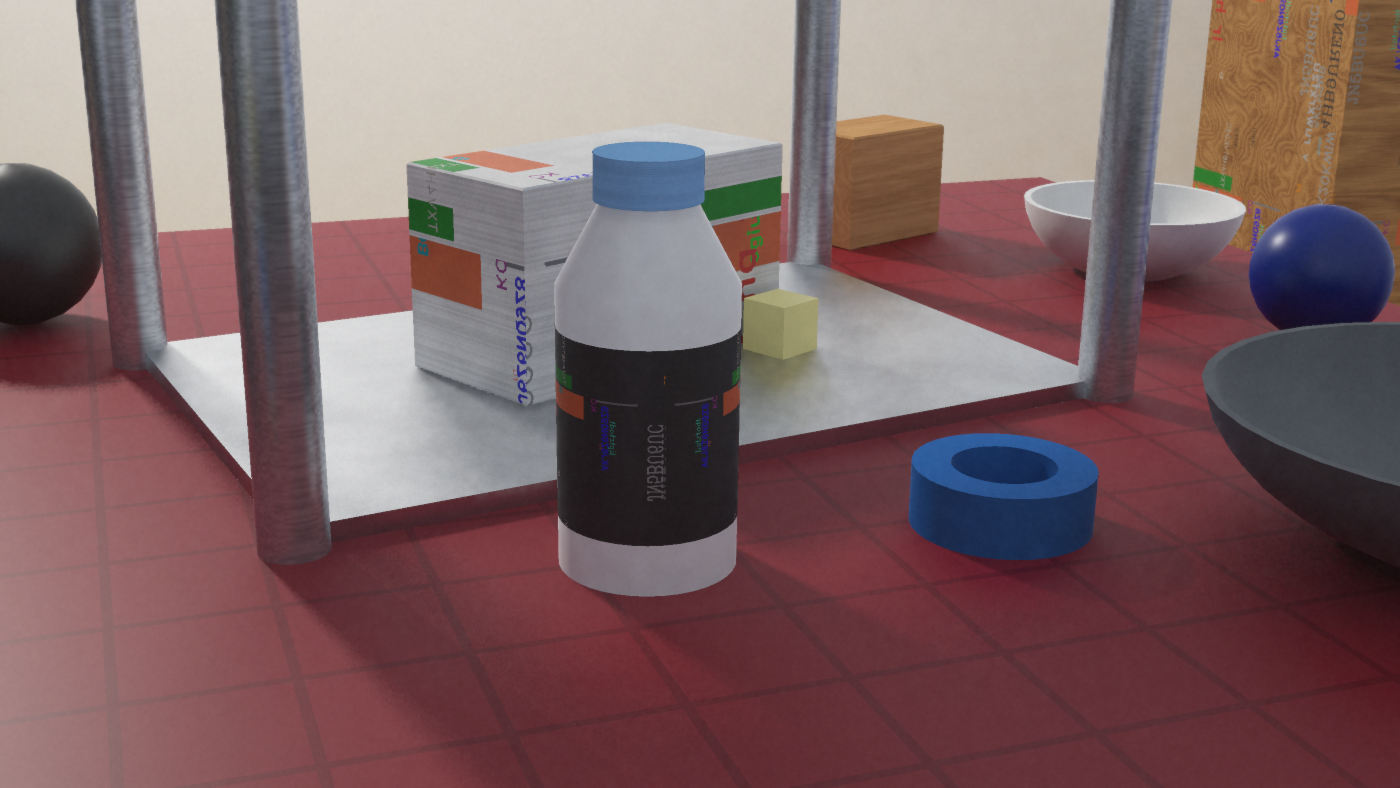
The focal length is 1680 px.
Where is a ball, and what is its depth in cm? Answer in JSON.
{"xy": [1321, 268], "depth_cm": 67.0}
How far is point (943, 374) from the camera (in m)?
0.632
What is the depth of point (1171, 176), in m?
3.073
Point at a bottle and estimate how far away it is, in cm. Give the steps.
Location: (647, 381)
Endpoints: (648, 141), (648, 596)
Apparent size = 596 - 141 = 455 px
True size ≈ 12.3 cm
Depth = focal length × true size / apparent size = 1680 × 12.3 / 455 = 45.4 cm
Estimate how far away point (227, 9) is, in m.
0.430
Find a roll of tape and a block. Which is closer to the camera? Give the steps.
Roll of tape: at (1000, 508), depth ≈ 48.2 cm
Block: at (886, 180), depth ≈ 84.9 cm
Compare the depths: 48.2 < 84.9
Closer to the camera: roll of tape
